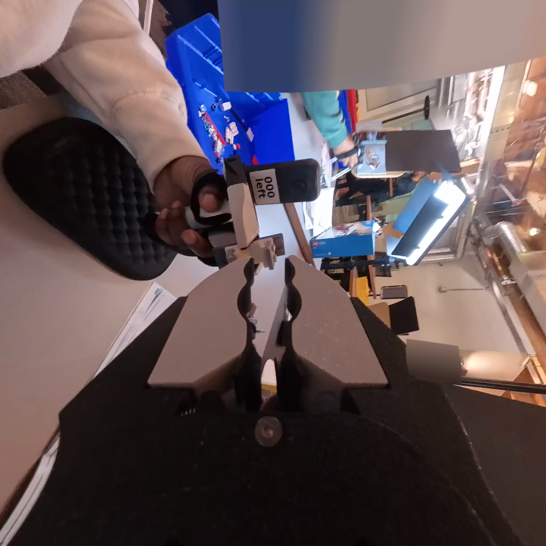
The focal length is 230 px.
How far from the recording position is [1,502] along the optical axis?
18.7cm

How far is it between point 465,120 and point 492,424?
19.748 ft

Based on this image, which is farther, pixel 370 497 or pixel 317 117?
pixel 317 117

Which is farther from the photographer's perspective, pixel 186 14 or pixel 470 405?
pixel 186 14

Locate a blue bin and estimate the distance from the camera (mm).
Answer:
[266,124], 569 mm

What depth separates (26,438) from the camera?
0.202 metres

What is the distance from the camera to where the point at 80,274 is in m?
0.245

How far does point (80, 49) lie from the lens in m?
0.207

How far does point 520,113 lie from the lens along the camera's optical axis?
11.509 ft

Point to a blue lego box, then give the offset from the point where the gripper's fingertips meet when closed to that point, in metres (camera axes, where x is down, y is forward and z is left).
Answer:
[342, 241], offset (-0.108, 0.685, -0.255)

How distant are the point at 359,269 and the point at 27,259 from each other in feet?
9.087

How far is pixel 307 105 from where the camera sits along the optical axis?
0.868 metres

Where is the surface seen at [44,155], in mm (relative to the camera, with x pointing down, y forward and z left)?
(-107, 210, 209)

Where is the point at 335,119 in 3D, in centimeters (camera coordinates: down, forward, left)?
(-59.8, 88.9, -24.3)

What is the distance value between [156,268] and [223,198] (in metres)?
0.180

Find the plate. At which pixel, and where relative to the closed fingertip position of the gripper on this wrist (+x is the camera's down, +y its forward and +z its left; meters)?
(278, 241), offset (-0.013, 0.008, -0.006)

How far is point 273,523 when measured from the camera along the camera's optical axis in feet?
0.127

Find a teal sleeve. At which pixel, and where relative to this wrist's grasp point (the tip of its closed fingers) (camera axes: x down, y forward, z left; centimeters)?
[328, 118], offset (-58.7, 73.7, -21.5)

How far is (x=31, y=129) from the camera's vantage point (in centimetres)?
21.7

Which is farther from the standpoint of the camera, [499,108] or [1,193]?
[499,108]

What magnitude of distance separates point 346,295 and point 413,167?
1212 mm
